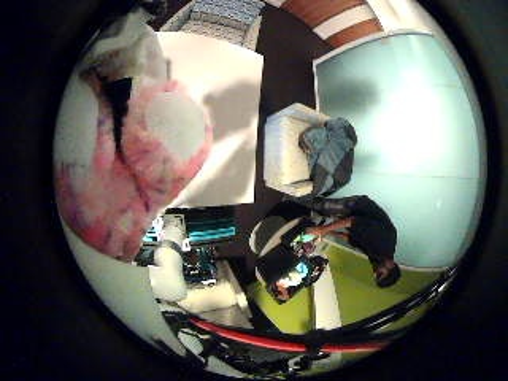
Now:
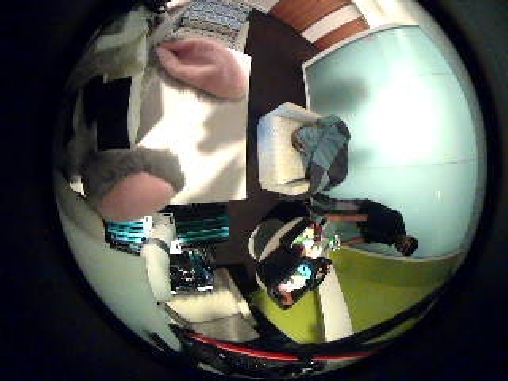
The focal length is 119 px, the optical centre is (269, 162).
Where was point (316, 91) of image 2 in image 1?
[326, 90]
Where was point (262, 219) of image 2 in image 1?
[265, 216]
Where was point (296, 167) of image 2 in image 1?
[301, 168]
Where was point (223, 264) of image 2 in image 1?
[224, 256]
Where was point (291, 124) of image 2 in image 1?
[299, 125]
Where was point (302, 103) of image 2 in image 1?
[311, 103]
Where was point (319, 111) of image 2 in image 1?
[328, 112]
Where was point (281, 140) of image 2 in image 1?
[288, 141]
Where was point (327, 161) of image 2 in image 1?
[333, 164]
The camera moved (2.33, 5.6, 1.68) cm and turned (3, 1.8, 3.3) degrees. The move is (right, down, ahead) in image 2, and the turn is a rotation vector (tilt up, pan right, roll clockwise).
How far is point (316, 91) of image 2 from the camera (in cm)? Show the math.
Same point in image 1: (326, 90)
Lens distortion: too large to triangulate
Depth by eye ~ 200.1 cm
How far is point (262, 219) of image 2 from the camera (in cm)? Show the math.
Same point in image 1: (265, 216)
Lens distortion: small
Without the rotation = (265, 216) rotated by (-3, -1.8, -3.3) degrees = (264, 224)
Shift in y = 224 - 219 = 5 px, too small to triangulate
Depth by eye ~ 141.6 cm
